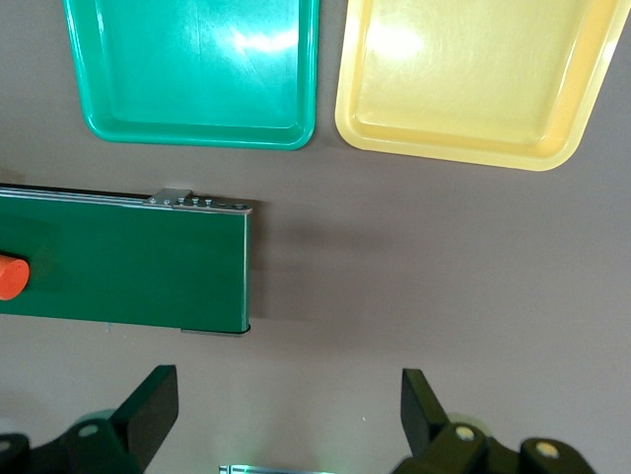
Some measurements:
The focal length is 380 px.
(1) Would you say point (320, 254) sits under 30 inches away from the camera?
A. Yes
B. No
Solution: A.
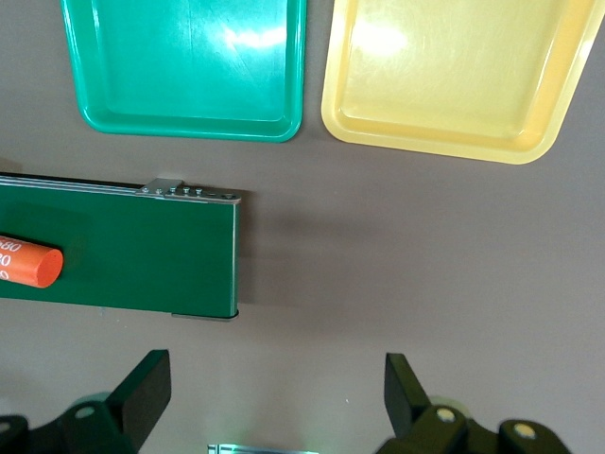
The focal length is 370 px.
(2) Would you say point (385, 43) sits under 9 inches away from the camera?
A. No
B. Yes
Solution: A.
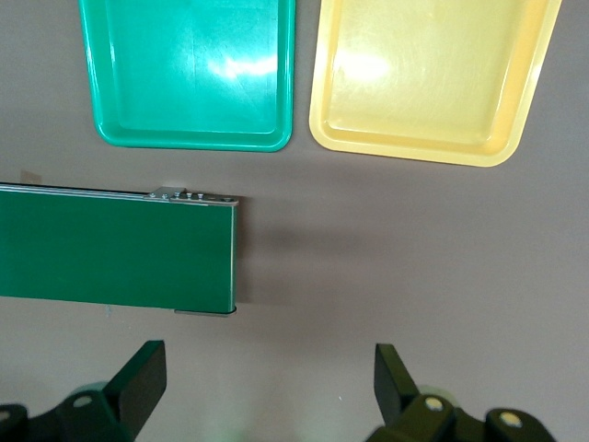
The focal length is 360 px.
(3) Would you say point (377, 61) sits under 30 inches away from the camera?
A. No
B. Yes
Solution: B.
